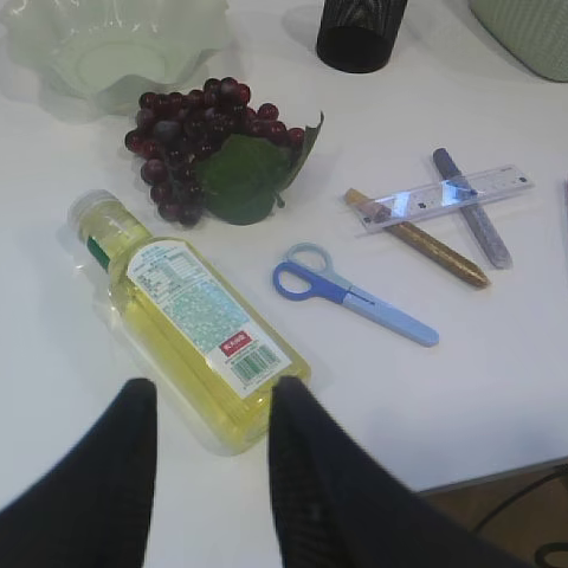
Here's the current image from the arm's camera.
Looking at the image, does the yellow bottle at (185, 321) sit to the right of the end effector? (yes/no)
no
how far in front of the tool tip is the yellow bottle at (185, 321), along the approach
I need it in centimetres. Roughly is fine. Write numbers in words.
twenty centimetres
